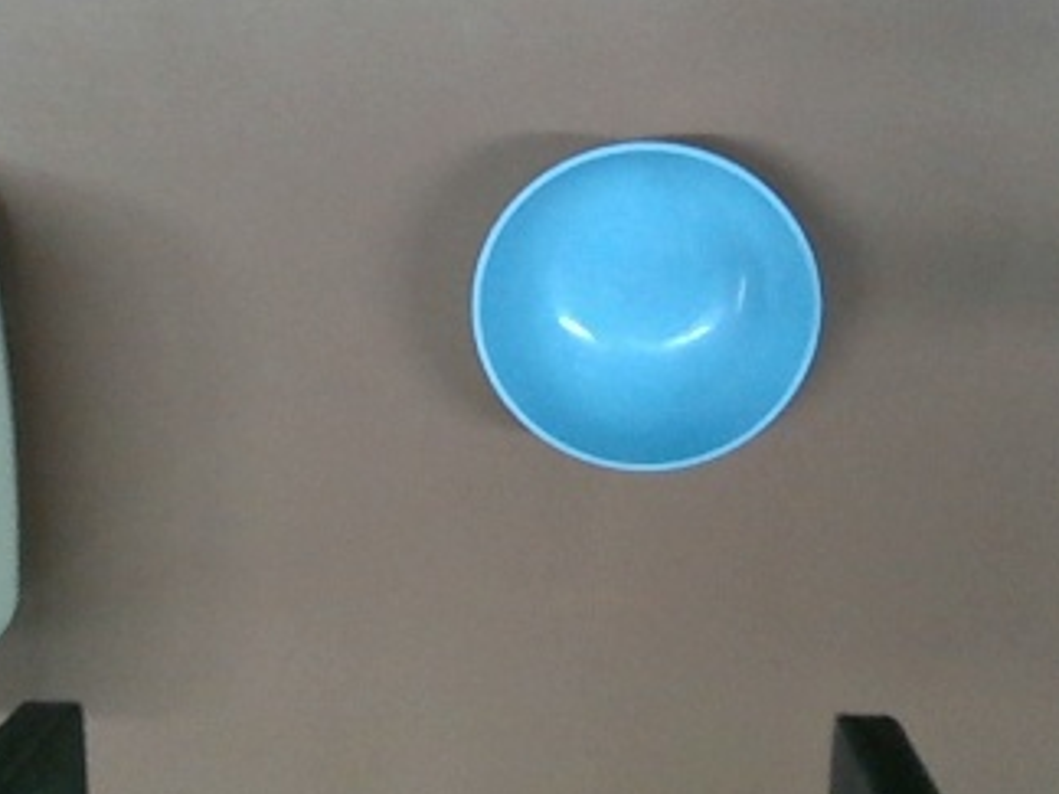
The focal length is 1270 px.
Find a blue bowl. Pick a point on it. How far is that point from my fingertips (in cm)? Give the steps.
Where the fingertips would meet: pixel (460, 783), depth ≈ 16.4 cm
Blue bowl: pixel (648, 305), depth ≈ 54.3 cm
Forward = object depth − fingertip depth = 54.3 − 16.4 = 37.9 cm
Right of the fingertips ≈ 5.7 cm
Down from the fingertips ≈ -6.2 cm
Distance = √(forward² + right² + down²) = √(37.9² + 5.7² + (-6.2)²) = 38.8 cm
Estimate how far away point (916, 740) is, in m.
0.615
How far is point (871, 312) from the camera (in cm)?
54.7
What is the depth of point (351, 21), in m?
0.517
